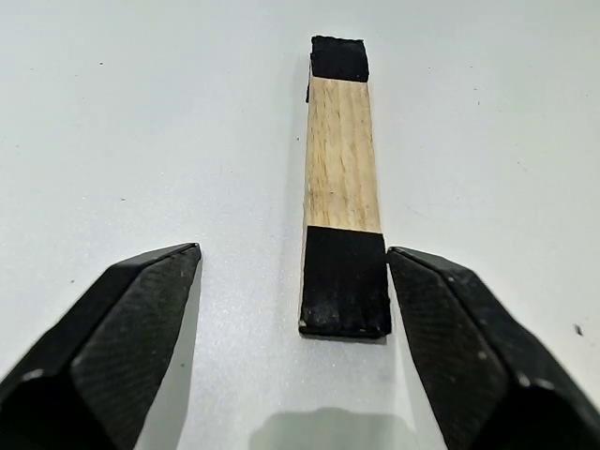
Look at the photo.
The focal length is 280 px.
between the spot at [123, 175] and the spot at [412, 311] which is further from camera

spot at [123, 175]

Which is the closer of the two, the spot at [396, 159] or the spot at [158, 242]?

spot at [158, 242]

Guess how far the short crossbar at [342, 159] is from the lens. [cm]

10.4

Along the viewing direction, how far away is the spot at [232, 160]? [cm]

11.4

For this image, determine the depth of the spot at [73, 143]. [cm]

11.2

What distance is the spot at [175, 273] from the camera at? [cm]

8.3

